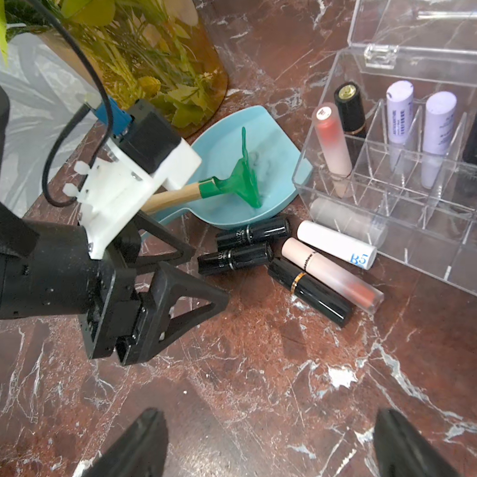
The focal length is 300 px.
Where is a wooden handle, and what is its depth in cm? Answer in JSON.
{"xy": [193, 192], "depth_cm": 31.9}
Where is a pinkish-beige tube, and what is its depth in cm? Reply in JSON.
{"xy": [339, 280], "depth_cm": 24.2}
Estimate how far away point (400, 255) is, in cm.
24.1
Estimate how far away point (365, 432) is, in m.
0.213
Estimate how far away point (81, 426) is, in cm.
30.8
